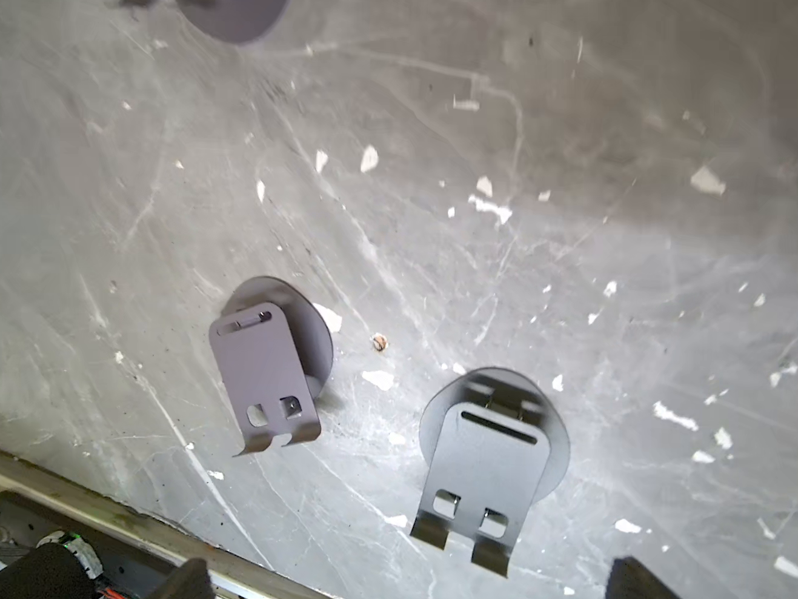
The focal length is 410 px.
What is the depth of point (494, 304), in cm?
22.7
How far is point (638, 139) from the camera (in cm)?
19.4
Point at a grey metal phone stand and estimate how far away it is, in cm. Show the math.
Location: (492, 433)
Endpoints: (455, 532), (523, 376)
Size in pixels = sqrt((523 - 455)^2 + (532 - 376)^2) = 170 px
Real size ≈ 9.5 cm
Depth = focal length * real size / size in pixels = 410 * 9.5 / 170 = 22.9 cm
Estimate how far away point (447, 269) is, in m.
0.230
